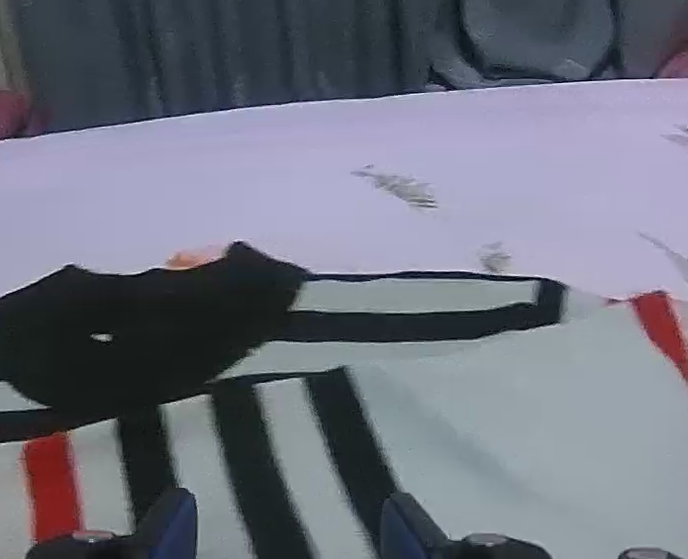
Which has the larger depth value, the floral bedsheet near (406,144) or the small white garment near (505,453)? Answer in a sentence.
Ranking the floral bedsheet near (406,144) and the small white garment near (505,453) by depth, the farther comes out as the floral bedsheet.
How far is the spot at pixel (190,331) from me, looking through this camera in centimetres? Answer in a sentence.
The distance from the camera to the spot at pixel (190,331) comes out to 33.2 cm.
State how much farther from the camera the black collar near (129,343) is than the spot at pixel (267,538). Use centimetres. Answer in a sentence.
Relative to the spot at pixel (267,538), the black collar near (129,343) is further back by 9.3 cm.
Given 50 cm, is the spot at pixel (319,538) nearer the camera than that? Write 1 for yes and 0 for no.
1
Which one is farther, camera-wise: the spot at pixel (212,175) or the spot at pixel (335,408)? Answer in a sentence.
Comparing the spot at pixel (212,175) with the spot at pixel (335,408), the object at greater depth is the spot at pixel (212,175).
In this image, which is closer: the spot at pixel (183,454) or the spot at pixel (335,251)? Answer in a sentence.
Between the spot at pixel (183,454) and the spot at pixel (335,251), the one more in the foreground is the spot at pixel (183,454).
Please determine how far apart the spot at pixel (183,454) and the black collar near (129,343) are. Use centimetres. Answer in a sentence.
The estimated distance from the black collar near (129,343) to the spot at pixel (183,454) is 7.9 cm.
